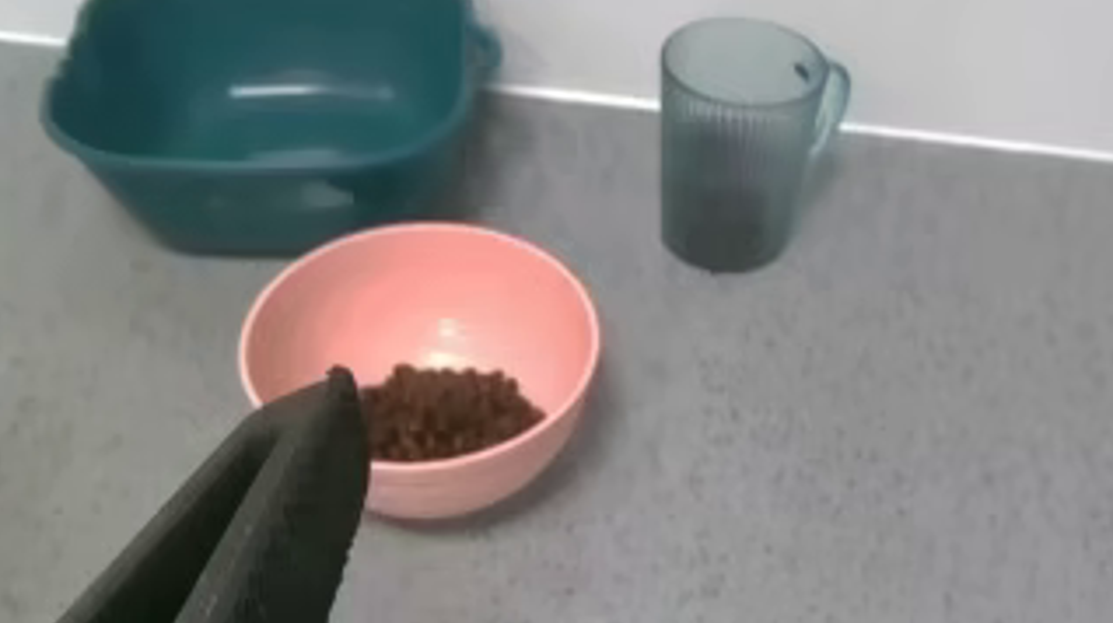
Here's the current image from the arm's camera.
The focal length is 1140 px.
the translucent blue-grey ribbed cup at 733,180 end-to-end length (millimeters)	127
